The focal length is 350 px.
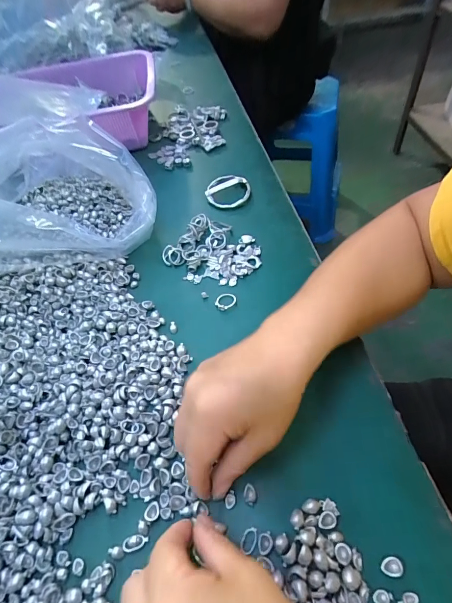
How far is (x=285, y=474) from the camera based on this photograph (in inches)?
10.31

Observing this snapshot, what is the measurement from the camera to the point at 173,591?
15.8cm

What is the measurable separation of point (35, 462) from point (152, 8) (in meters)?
1.019

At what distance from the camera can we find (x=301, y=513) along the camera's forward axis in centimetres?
24.2

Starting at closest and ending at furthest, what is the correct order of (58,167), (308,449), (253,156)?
(308,449) → (58,167) → (253,156)

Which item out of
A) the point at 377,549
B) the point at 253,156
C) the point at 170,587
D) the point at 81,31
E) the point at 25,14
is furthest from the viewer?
the point at 25,14

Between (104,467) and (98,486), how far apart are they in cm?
1.3

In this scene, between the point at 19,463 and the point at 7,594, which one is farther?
the point at 19,463

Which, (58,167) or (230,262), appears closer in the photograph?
(230,262)

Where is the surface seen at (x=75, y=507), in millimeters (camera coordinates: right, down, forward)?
(-112, 153, 257)

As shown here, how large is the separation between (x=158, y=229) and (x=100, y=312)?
0.137 meters

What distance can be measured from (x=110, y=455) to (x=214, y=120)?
506 millimetres

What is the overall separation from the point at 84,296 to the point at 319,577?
314mm

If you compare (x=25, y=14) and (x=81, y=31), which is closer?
(x=81, y=31)

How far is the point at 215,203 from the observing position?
0.456m

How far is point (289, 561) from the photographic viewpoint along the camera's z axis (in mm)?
224

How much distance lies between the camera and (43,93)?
0.587m

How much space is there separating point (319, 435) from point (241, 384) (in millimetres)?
103

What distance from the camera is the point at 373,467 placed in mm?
258

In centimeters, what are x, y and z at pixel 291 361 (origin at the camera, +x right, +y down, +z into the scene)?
(4.4, 3.9, 23.0)

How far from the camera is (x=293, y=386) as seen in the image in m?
0.226

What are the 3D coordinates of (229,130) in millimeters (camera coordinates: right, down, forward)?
(6, -273, 553)

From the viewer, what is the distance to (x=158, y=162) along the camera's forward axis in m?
0.527
